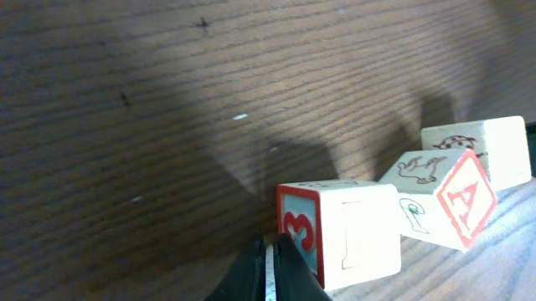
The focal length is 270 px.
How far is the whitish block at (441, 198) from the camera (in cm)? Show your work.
Actual size ≈ 4.3 cm
Endpoints: (422, 150), (462, 249)
Size in pixels = √((462 − 422)² + (249 − 150)²) = 107 px
Depth = focal length × actual size / size in pixels = 270 × 4.3 / 107 = 10.9 cm
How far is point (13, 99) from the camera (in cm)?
7.5
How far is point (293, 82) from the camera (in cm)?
11.2
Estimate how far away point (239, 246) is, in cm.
9.9
